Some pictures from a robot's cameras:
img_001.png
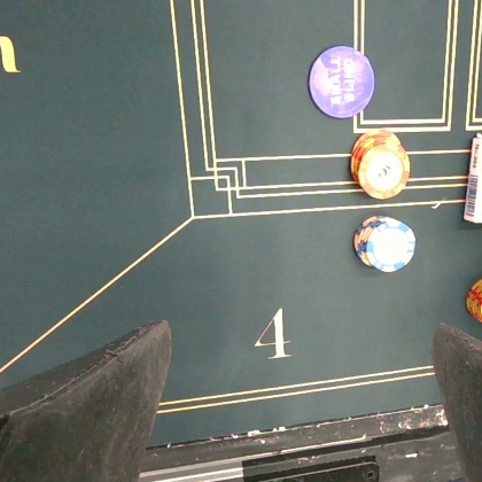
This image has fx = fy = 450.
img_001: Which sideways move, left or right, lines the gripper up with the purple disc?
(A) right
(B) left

A

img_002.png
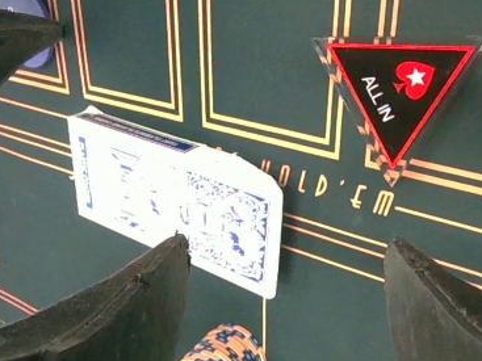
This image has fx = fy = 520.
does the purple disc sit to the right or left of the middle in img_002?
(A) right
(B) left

B

